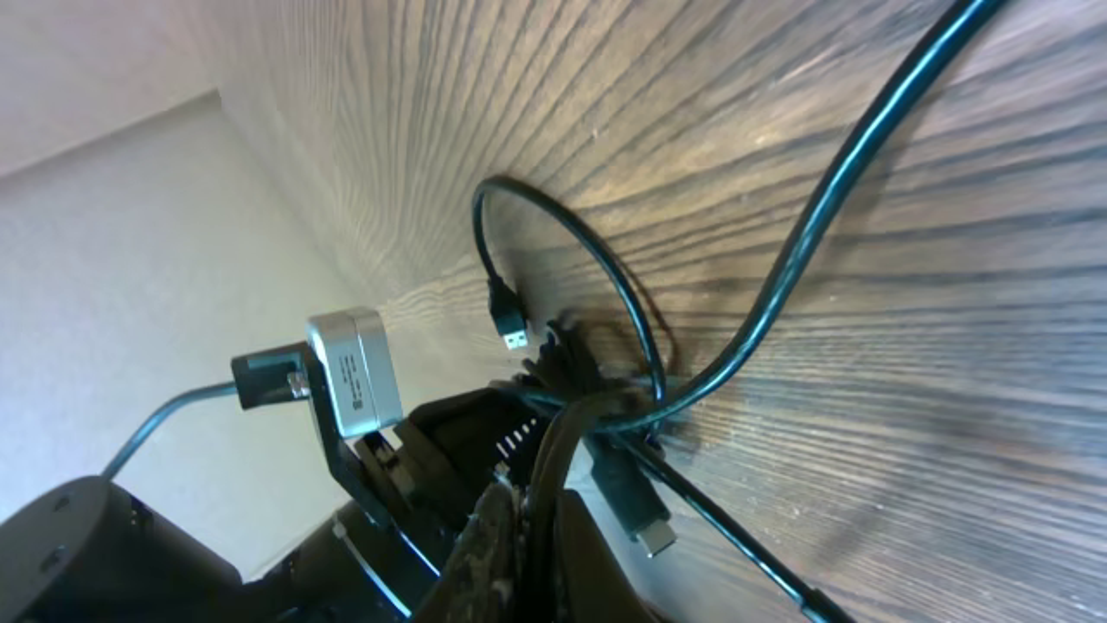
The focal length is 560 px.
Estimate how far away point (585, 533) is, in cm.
7.4
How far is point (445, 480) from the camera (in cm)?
20.6
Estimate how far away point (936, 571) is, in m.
0.153
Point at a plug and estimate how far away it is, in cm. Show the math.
Location: (505, 303)
Opposite edges: (498, 278), (516, 348)
Size in the image = √((516 - 498)² + (348 - 278)²) = 72 px
Physical size ≈ 3.9 cm
Depth = focal length × physical size / size in the image = 560 × 3.9 / 72 = 30.3 cm
